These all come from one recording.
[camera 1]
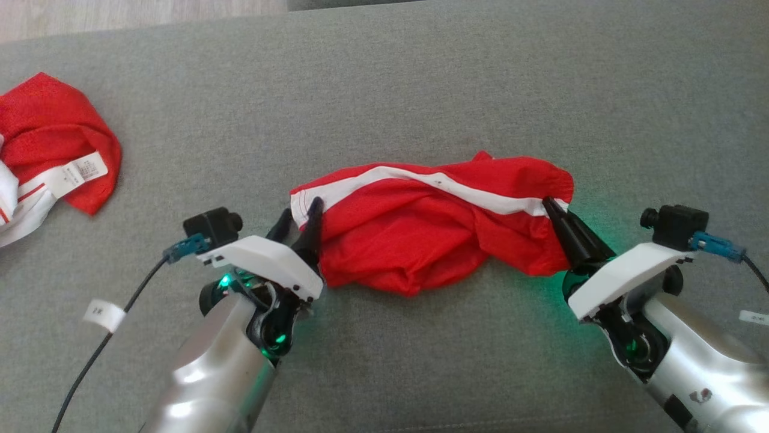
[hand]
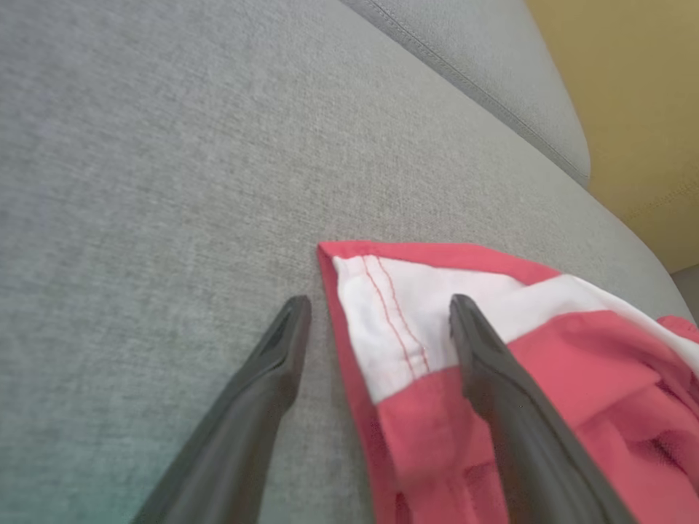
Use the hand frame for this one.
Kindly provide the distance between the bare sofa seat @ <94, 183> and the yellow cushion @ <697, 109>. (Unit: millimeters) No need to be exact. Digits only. 805
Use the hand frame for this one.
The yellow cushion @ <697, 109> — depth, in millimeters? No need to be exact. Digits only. 530
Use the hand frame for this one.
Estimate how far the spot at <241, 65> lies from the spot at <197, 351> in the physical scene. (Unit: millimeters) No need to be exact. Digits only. 110
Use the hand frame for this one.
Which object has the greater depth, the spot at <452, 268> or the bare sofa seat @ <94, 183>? spot at <452, 268>
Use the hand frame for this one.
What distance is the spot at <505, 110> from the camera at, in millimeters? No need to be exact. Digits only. 488
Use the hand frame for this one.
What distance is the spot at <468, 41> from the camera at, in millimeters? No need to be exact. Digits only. 464
